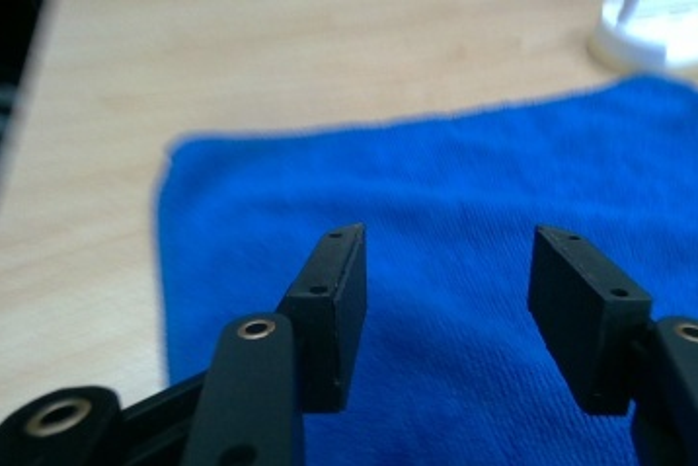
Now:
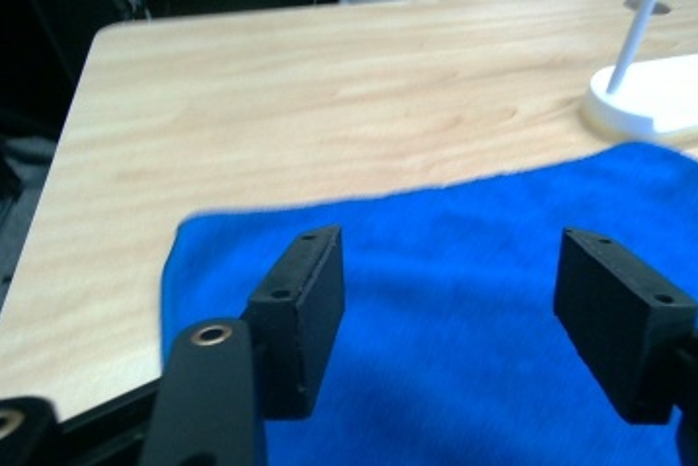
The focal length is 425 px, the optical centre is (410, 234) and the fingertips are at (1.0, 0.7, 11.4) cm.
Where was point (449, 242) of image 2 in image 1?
[454, 170]
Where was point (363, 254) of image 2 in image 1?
[366, 180]
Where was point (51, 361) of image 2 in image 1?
[46, 281]
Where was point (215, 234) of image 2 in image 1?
[209, 161]
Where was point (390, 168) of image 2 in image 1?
[391, 95]
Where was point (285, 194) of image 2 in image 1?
[282, 118]
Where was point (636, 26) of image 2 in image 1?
out of view
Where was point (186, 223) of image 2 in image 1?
[178, 149]
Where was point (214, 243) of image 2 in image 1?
[209, 171]
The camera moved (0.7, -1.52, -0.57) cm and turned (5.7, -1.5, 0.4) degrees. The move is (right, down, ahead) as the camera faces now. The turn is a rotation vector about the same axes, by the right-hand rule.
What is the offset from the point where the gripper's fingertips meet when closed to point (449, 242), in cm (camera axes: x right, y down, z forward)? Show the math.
In image 1: (454, 170)
Lens distortion: small
Without the rotation = (454, 170) rotated by (-5.7, 1.5, -0.4) degrees = (464, 212)
Shift in y = 212 - 242 = -30 px
Pixels from centre = 212 - 234 = -22 px
Depth = (focal length · move down - pixels from centre · move ahead) / shift = (425 · (-1.52) - (-22) · (-0.57)) / (-30) = (-646 - 12.54) / (-30) = -658.54 / (-30) = 22.0 cm
Right of the camera = (x - centre x) · depth / focal length = (449 - 410) · 22.0 / 425 = 2.0 cm
Down from the camera = (y - centre y) · depth / focal length = (242 - 234) · 22.0 / 425 = 0.4 cm
From the fingertips = (right, down, depth) - fingertips = (2.0, 0.4, 22.0) - (1.0, 0.7, 11.4) = (1.0, -0.3, 10.6) cm
Is that point where the fingertips would close? no
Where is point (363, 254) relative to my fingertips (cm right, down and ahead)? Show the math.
In image 1: (366, 180)
Lens distortion: small
Without the rotation = (366, 180) rotated by (-5.7, 1.5, -0.4) degrees = (377, 223)
Shift in y = 223 - 254 = -31 px
Pixels from centre = 223 - 234 = -11 px
Depth = (focal length · move down - pixels from centre · move ahead) / shift = (425 · (-1.52) - (-11) · (-0.57)) / (-31) = (-646 - 6.27) / (-31) = -652.27 / (-31) = 21.0 cm
Right of the camera = (x - centre x) · depth / focal length = (363 - 410) · 21.0 / 425 = -2.3 cm
Down from the camera = (y - centre y) · depth / focal length = (254 - 234) · 21.0 / 425 = 1.0 cm
From the fingertips = (right, down, depth) - fingertips = (-2.3, 1.0, 21.0) - (1.0, 0.7, 11.4) = (-3.3, 0.3, 9.6) cm
Is that point where the fingertips would close? no
